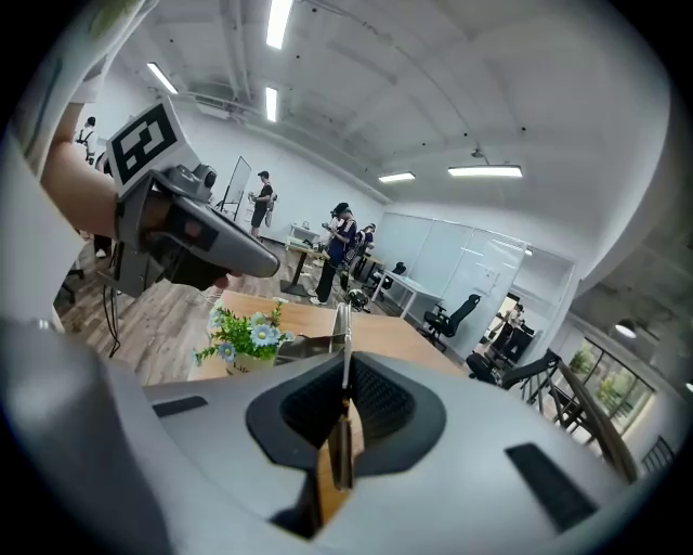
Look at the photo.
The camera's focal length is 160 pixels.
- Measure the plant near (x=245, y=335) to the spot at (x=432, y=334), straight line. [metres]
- 2.97 metres
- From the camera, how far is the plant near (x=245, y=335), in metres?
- 0.27 metres
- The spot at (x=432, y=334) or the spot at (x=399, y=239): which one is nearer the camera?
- The spot at (x=432, y=334)
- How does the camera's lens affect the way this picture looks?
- It gives a wide fisheye view, with curved, distorted lines and dark corners.
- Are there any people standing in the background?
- Yes, several people are standing farther back in the room.
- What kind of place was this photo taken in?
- It was taken in a large indoor workspace with white walls, a wood-look floor, desks and office chairs.
